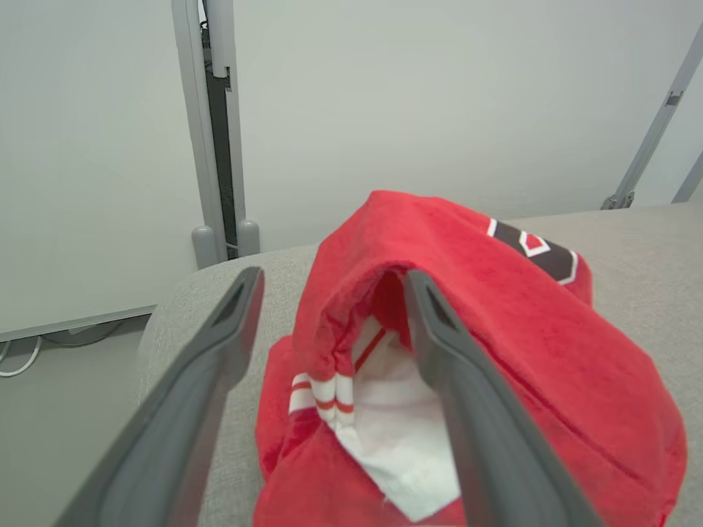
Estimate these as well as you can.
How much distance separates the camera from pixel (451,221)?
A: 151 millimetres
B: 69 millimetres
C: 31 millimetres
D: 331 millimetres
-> A
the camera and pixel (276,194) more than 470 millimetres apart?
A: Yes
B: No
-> A
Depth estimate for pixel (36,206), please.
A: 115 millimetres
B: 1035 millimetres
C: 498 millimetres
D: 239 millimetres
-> C
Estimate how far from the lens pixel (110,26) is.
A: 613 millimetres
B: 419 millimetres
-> B
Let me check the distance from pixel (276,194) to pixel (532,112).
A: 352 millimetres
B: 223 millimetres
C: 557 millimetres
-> C
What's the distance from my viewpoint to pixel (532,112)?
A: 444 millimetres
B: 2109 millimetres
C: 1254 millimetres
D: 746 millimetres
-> D
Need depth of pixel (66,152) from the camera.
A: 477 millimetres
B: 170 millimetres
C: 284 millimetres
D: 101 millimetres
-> A
